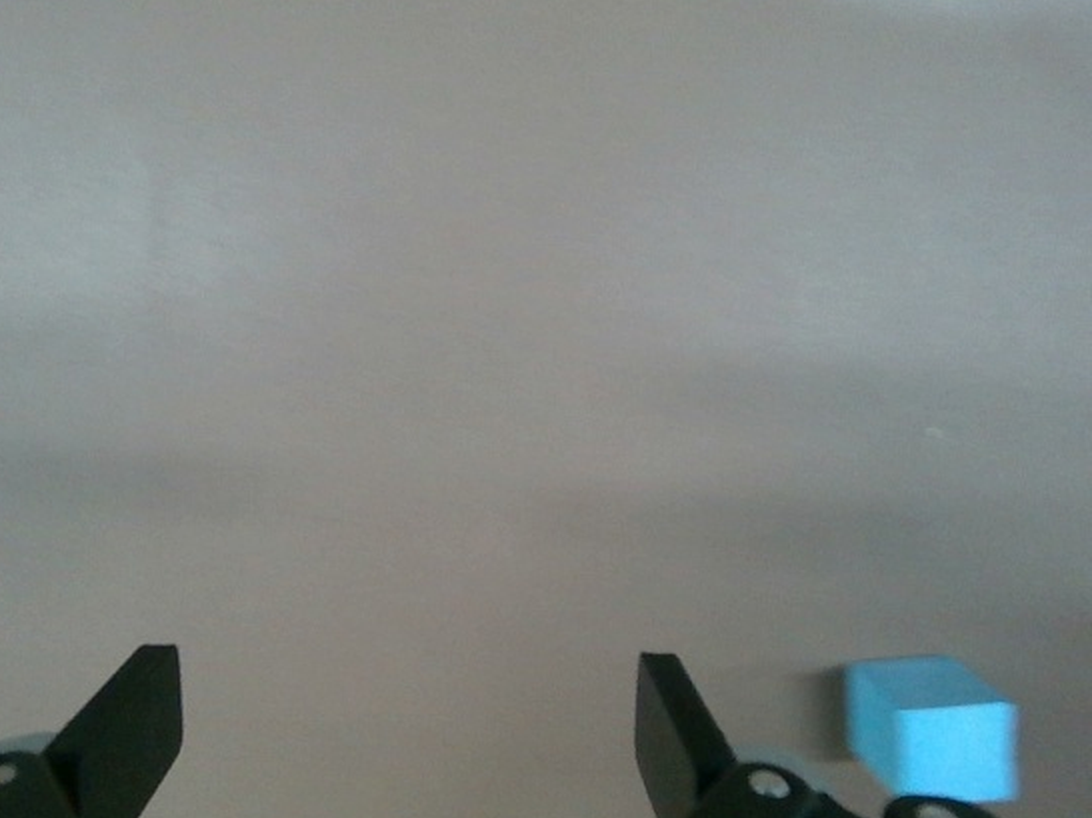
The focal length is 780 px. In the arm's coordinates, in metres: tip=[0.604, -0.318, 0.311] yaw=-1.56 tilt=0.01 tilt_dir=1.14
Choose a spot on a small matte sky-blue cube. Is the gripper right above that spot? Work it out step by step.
Small matte sky-blue cube: pixel (935, 733)
Spot straight below the gripper: (445, 461)
Offset right in the image: about 0.270 m
Offset up in the image: about -0.150 m
Image right, in the arm's axes = (cos(yaw), sin(yaw)) = (cos(-1.56), sin(-1.56)) = (0.011, -1.000)
Image up, in the arm's axes = (-sin(yaw), cos(yaw)) = (1.000, 0.011)
Move = offset right * image right + offset up * image up = 0.270 * (0.011, -1.000) + (-0.150) * (1.000, 0.011) = (-0.147, -0.272) m
Target = tip + move = (0.604, -0.318) + (-0.147, -0.272) = (0.457, -0.590) m
Distance to move = sqrt((-0.147)^2 + (-0.272)^2) = 0.309 m
Lined up (within 0.02 m)? 0.309 >= 0.02, so no
